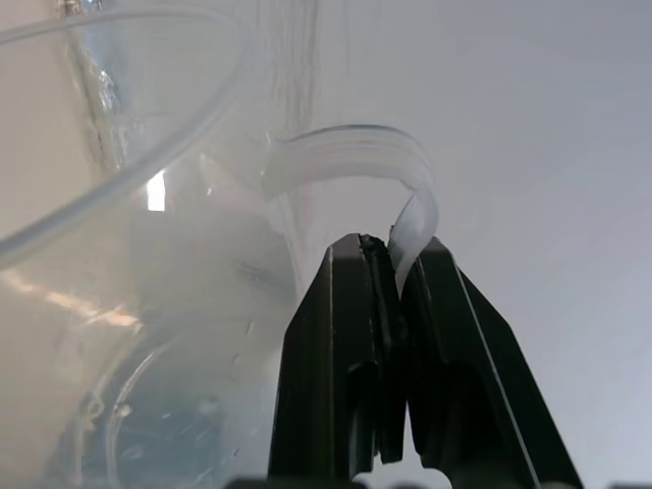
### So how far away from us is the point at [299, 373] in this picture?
5.4 cm

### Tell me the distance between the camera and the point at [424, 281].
6.5 cm

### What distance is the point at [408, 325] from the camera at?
6.6 cm

